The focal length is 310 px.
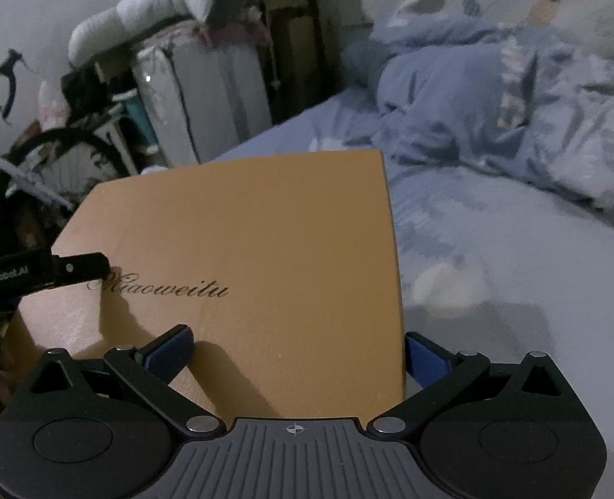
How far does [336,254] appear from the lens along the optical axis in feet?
0.510

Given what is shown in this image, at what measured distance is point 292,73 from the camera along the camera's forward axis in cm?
111.4

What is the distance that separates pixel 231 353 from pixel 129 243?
0.103 metres

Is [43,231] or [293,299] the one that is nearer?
[293,299]

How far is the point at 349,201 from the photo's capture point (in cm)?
17.8

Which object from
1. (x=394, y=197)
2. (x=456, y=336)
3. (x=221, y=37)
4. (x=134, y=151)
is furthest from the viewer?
(x=134, y=151)

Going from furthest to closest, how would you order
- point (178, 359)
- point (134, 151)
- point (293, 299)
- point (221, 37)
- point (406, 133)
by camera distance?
point (134, 151)
point (221, 37)
point (406, 133)
point (293, 299)
point (178, 359)

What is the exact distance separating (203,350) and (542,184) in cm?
63.8

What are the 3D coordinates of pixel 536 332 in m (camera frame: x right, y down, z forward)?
(0.285, 0.100, 0.309)

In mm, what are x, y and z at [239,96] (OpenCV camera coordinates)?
(-221, -512, 961)

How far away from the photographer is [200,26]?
723 mm

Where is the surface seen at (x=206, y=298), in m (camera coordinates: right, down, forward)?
(-0.048, 0.024, 0.148)

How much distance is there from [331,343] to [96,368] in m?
0.091

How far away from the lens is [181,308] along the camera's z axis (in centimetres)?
14.6

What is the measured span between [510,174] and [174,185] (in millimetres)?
593

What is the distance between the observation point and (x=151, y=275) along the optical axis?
0.522 feet

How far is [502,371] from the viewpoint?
0.246 ft

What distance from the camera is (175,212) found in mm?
187

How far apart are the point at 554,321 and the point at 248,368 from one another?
1.297 ft

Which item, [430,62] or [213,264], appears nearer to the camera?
[213,264]

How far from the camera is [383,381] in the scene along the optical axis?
4.51 inches

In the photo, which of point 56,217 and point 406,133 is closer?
point 406,133

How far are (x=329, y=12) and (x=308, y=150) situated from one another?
863 millimetres
